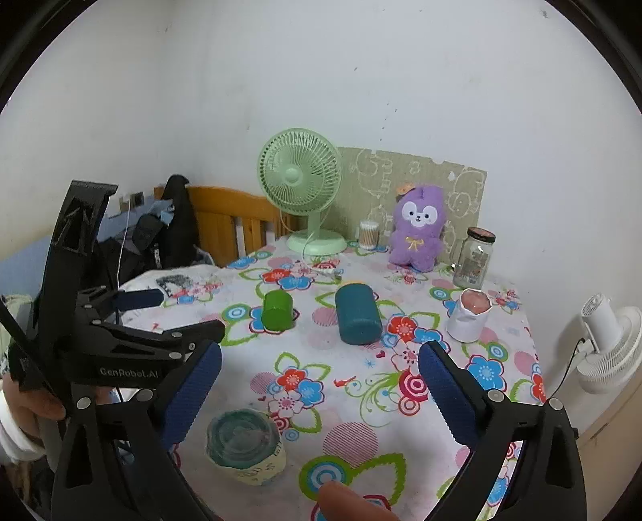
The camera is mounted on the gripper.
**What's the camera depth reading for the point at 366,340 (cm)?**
35.7

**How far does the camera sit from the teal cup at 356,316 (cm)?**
34.9

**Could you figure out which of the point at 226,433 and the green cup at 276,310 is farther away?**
green cup at 276,310

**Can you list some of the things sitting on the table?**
Fan, plush toy, glass jar, cups

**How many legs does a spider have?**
A spider has eight legs.

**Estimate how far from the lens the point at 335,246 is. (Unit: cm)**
68.2

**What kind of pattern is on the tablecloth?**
Colourful flowers, leaves and circles

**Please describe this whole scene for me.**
A table with a bright cloth stands in the corner of a white-walled room, holding a desk fan, a plush toy, a glass jar and several cups or containers. A wooden chair back and some dark items are behind it on the left, and another fan is at the right. Black gripper parts and someone's hand show in the foreground.

